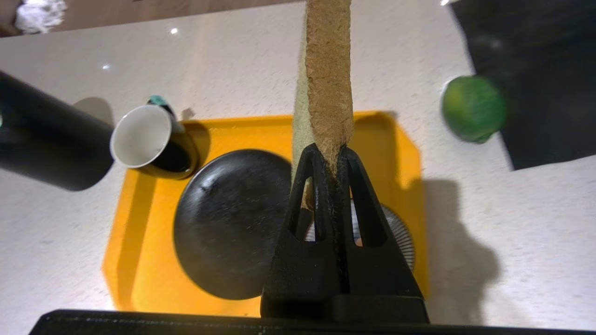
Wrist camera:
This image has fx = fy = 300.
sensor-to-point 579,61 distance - 40.5 centimeters.
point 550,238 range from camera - 34.7 centimeters.
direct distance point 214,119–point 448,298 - 41.4 centimeters.
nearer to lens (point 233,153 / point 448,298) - Point 448,298.
